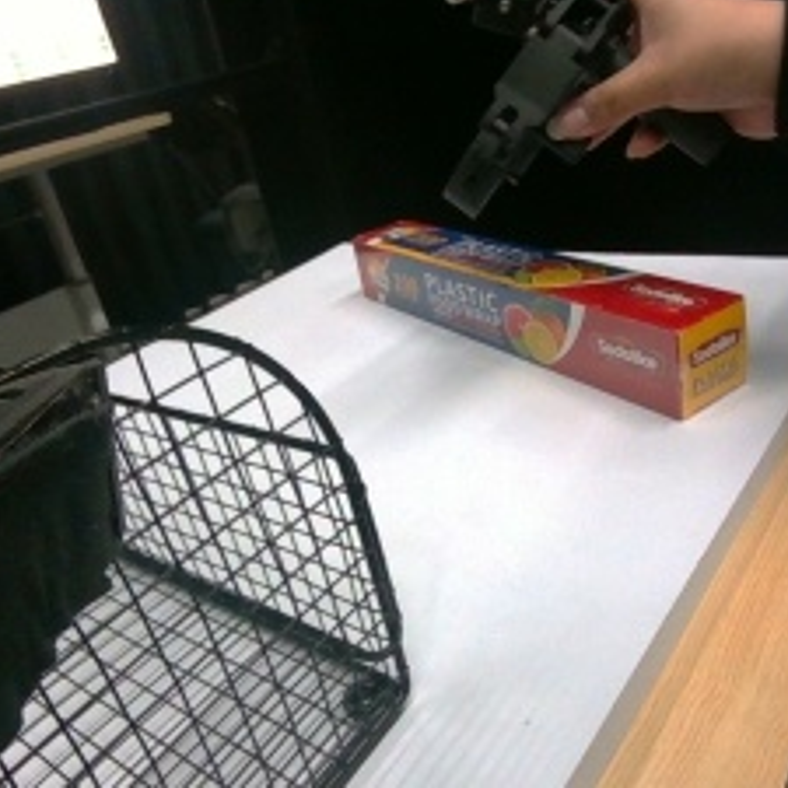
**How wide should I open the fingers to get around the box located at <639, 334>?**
0.070 meters

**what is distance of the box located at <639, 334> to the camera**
0.390 meters

